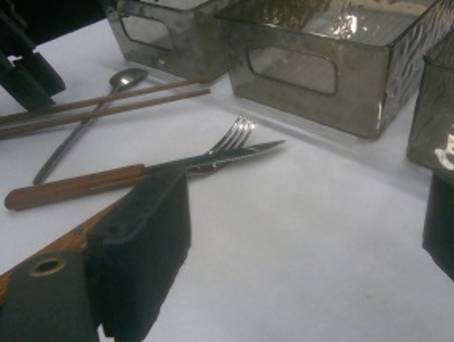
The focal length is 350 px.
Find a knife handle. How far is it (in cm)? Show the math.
Pixel: (27, 198)
Opposite edges: (4, 202), (143, 173)
Size in pixels = sqrt((143 - 4)^2 + (202 - 173)^2) = 142 px
True size: about 9.8 cm
Depth = focal length * true size / size in pixels = 350 * 9.8 / 142 = 24.2 cm
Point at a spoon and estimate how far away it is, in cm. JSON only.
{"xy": [129, 77], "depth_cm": 37.6}
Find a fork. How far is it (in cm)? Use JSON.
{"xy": [235, 137], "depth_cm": 28.3}
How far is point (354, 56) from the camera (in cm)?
22.7
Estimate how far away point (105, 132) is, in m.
0.310
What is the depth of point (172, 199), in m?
0.083
